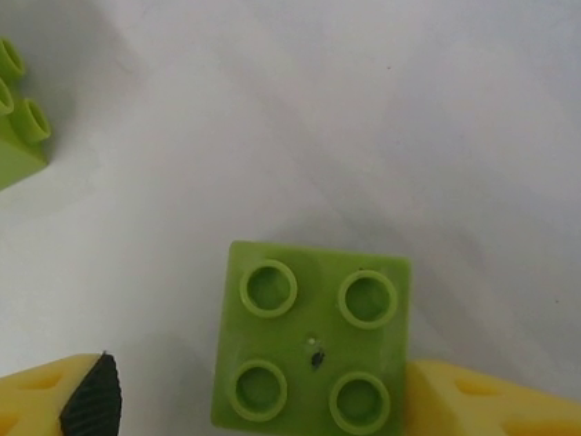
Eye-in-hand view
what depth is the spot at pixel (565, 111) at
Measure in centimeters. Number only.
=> 11.5
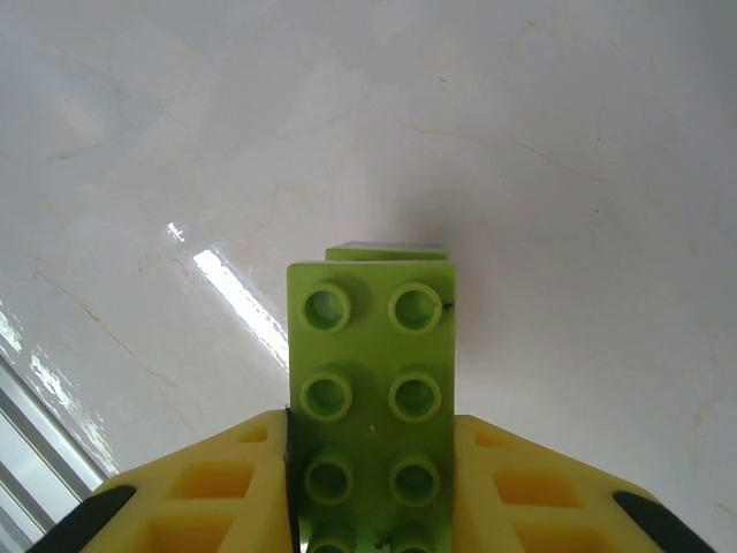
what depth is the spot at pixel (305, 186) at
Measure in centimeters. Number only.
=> 19.1
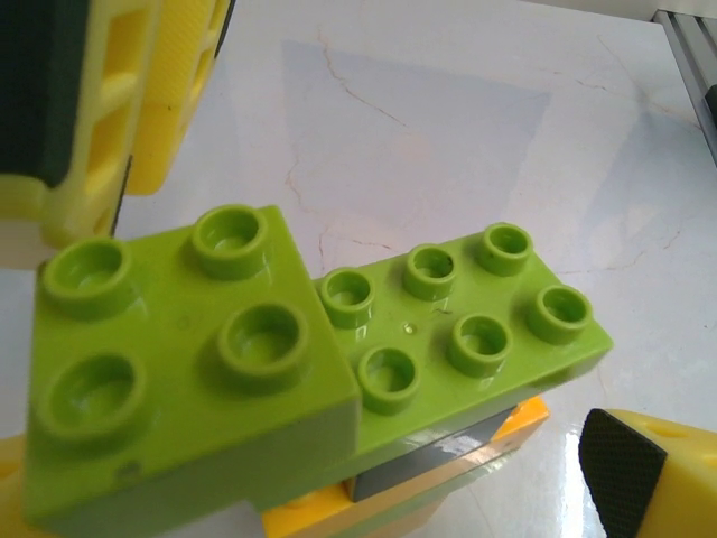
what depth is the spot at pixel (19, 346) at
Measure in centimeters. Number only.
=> 18.2
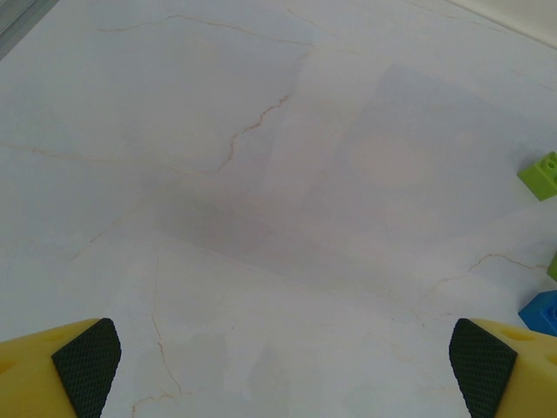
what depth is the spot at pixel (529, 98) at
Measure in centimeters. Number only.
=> 35.4
